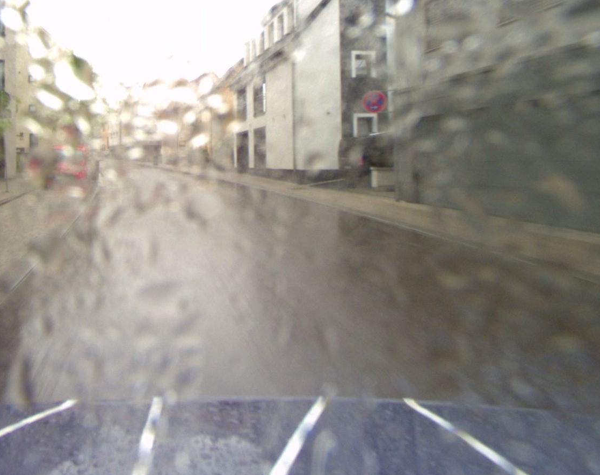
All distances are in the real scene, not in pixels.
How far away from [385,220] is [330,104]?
1068cm

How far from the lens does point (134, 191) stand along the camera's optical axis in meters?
18.5

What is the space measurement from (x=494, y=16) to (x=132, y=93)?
69.2m

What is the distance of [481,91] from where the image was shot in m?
11.1

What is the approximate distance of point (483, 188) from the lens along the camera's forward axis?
1172cm

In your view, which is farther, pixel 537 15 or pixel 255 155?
pixel 255 155

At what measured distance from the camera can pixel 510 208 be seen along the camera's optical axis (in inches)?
439

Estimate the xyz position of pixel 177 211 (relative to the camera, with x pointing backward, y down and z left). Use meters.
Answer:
(-12.64, -0.63, 3.28)

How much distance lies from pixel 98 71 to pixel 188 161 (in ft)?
74.3

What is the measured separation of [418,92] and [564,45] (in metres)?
3.99

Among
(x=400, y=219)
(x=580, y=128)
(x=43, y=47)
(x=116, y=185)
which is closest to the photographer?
(x=580, y=128)

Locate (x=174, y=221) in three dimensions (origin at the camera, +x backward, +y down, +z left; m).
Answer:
(-10.81, -0.30, 2.87)

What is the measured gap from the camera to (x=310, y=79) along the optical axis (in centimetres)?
2091

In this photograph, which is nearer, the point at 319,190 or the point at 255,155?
the point at 319,190

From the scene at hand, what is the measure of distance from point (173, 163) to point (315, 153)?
1283 inches

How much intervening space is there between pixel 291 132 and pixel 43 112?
31720 mm

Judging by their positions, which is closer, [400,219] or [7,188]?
[400,219]

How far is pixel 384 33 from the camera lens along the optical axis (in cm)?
2171

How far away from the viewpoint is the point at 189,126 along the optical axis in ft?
168

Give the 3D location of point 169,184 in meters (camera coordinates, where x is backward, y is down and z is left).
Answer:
(-21.86, -2.33, 6.08)

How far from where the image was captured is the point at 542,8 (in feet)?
32.1

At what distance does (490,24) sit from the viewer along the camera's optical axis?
1079 cm

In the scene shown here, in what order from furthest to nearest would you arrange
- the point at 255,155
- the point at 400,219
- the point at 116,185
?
the point at 255,155
the point at 116,185
the point at 400,219
